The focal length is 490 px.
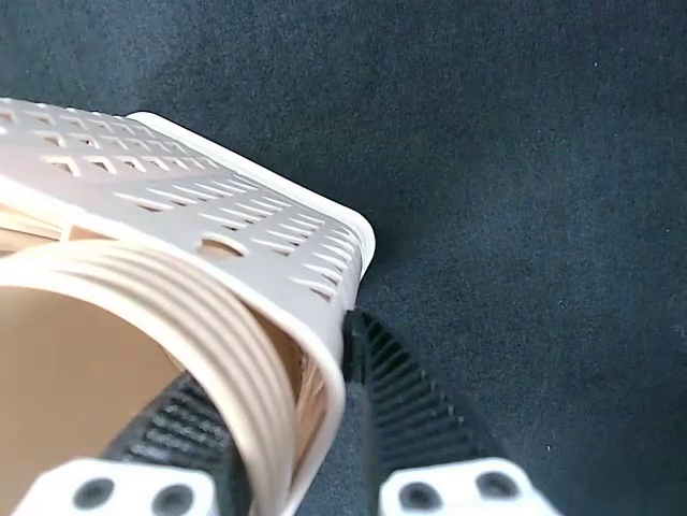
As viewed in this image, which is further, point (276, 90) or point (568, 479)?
point (568, 479)

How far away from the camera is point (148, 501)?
70 mm

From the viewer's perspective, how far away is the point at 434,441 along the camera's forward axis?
0.283 feet

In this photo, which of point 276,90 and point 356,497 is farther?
point 356,497

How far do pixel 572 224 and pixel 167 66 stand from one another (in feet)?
0.662

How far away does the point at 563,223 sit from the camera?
223 millimetres

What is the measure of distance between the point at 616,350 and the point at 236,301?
0.684ft

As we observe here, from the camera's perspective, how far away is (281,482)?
99mm

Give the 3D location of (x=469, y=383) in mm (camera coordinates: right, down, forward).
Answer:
(68, 69, 251)

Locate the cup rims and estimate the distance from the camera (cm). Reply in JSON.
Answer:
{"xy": [130, 312], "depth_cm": 8.4}

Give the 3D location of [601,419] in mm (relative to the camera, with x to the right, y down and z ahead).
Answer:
(133, 86, 246)

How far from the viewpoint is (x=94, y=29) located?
0.762 feet

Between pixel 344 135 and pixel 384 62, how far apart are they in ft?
0.119

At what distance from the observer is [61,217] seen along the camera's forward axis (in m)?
0.101

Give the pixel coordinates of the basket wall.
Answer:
(162, 183)

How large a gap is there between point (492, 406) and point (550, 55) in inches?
6.68

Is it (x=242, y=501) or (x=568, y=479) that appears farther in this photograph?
(x=568, y=479)

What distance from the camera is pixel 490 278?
23.5 centimetres

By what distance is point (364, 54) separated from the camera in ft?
0.710
